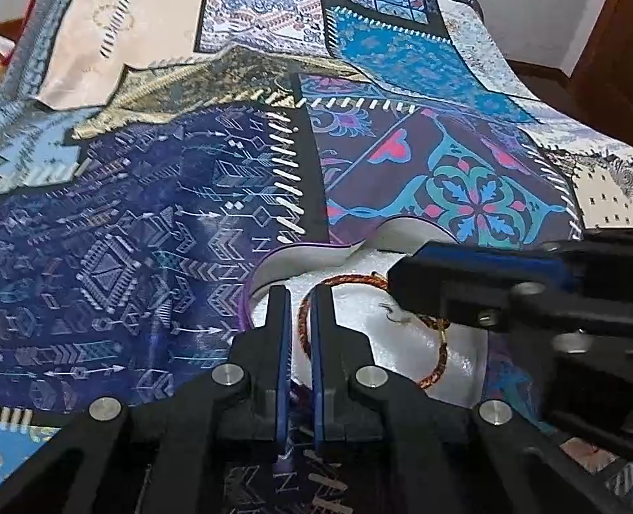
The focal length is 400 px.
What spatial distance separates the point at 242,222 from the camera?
7.30 inches

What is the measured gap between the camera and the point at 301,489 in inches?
5.12

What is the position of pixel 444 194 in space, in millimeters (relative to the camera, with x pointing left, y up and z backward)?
(-75, 35, -222)

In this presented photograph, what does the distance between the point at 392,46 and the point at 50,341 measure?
538 mm

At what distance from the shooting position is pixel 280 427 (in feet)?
0.238

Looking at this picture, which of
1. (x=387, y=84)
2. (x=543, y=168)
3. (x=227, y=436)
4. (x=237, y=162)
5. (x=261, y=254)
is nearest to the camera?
(x=227, y=436)

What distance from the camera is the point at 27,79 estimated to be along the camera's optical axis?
0.291 meters

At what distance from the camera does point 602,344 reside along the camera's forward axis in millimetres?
65

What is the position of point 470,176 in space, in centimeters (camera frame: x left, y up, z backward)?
(-9.6, 4.7, -23.0)

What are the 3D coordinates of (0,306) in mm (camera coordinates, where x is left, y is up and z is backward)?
(162, -33, -158)

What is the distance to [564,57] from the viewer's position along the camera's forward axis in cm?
174.0

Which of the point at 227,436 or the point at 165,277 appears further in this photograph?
the point at 165,277

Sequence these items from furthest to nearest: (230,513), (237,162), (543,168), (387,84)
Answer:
(387,84)
(543,168)
(237,162)
(230,513)

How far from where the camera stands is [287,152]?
0.713 feet

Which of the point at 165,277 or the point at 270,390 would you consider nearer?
the point at 270,390

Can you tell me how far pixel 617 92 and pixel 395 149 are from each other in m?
2.039

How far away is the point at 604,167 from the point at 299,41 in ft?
1.254

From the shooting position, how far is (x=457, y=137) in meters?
0.251

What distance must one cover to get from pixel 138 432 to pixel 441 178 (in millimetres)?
209

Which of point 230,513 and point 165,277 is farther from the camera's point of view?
point 165,277

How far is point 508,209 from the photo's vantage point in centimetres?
22.5

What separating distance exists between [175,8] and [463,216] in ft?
1.418

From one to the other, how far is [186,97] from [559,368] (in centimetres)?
30.0
